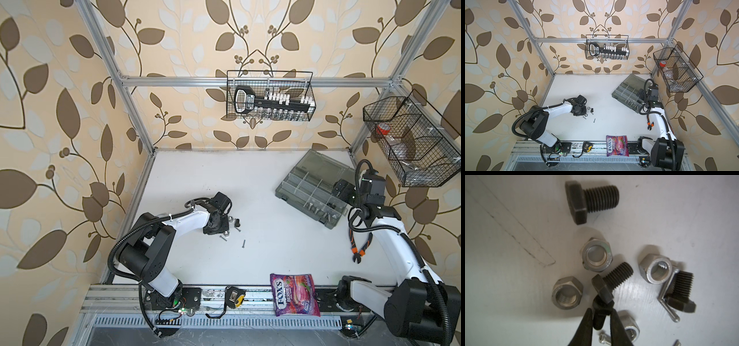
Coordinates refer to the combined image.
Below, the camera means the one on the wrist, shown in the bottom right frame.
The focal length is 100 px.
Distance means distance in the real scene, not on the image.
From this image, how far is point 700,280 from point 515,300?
0.190 m

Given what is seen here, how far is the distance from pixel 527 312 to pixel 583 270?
0.067 metres

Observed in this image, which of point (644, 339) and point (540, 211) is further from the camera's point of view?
point (644, 339)

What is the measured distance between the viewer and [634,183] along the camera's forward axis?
0.243 feet

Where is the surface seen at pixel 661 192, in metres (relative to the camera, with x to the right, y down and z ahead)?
(0.048, -0.052, 0.078)

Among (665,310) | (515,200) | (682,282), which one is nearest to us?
(515,200)

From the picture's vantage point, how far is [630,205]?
0.078m

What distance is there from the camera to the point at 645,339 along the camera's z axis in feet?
0.394

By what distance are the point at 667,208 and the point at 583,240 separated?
0.077 metres

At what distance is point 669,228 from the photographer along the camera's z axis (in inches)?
3.39

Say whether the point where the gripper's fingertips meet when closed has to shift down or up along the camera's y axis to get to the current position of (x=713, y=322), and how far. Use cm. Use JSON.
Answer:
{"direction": "down", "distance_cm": 2.7}

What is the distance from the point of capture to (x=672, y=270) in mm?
92

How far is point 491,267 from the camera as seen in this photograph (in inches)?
3.07

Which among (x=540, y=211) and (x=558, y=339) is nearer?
(x=540, y=211)

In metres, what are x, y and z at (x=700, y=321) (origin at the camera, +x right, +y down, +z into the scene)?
(0.128, 0.075, 0.123)

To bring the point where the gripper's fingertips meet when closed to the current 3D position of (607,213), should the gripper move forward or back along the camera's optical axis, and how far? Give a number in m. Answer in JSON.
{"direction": "back", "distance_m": 0.017}

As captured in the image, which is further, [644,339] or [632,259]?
[644,339]

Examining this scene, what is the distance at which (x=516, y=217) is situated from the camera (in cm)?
7.1

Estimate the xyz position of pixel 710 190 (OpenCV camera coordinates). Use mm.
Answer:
(94, -56, 82)

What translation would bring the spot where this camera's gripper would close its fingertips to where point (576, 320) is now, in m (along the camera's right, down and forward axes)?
(-0.027, 0.009, 0.007)

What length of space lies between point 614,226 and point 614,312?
0.071 m

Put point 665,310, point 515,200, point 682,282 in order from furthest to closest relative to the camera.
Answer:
point 665,310 > point 682,282 > point 515,200

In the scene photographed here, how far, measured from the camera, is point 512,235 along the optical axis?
0.074m

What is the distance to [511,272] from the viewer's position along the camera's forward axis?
0.081 metres

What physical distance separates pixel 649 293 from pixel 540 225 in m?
0.119

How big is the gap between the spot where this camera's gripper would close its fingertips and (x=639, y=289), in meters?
0.046
